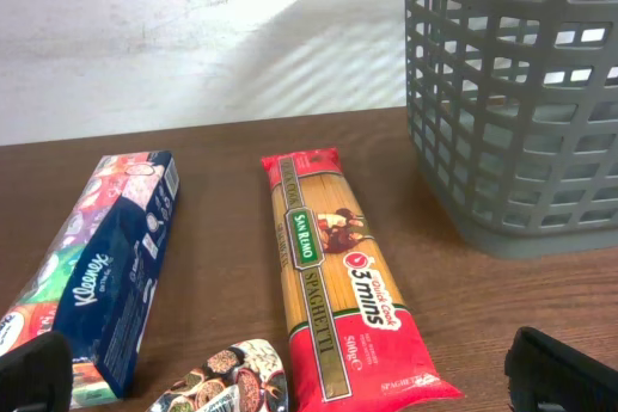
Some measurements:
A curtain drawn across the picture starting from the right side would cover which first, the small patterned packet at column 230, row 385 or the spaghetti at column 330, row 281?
The spaghetti.
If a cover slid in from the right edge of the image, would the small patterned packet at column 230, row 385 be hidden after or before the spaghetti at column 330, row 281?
After.
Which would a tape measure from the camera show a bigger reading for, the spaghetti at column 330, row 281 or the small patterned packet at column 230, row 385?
The spaghetti.
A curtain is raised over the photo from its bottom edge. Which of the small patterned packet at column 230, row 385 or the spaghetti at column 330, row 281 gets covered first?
The small patterned packet.
